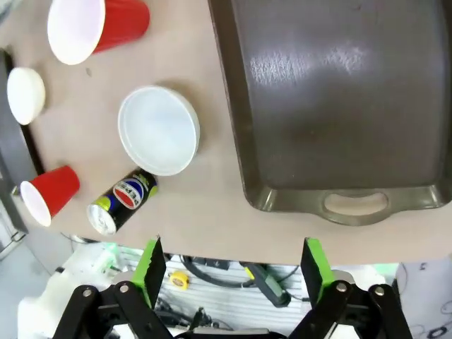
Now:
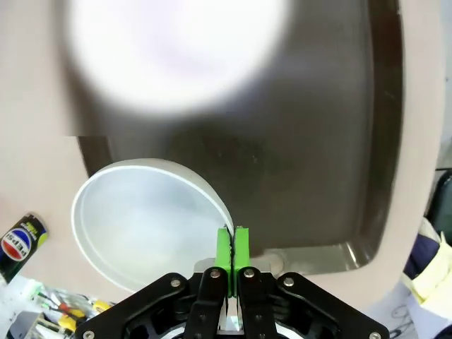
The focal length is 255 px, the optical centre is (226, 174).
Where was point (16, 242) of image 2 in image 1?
[129, 191]
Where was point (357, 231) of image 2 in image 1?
[441, 174]
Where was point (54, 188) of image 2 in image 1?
[177, 139]
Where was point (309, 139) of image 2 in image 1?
[408, 93]
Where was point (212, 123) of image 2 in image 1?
[339, 77]
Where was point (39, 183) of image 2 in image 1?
[159, 135]
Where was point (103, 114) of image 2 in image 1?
[245, 67]
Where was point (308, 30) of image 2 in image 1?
[403, 12]
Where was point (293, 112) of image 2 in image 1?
[396, 71]
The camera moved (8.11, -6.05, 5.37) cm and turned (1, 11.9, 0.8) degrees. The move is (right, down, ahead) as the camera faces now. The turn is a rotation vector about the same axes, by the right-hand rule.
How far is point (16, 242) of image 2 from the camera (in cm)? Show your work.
In image 1: (129, 191)
Lens distortion: too large to triangulate
Estimated depth ≈ 25.3 cm
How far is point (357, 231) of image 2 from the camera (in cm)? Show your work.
In image 1: (441, 174)
Lens distortion: too large to triangulate
Estimated depth ≈ 24.7 cm
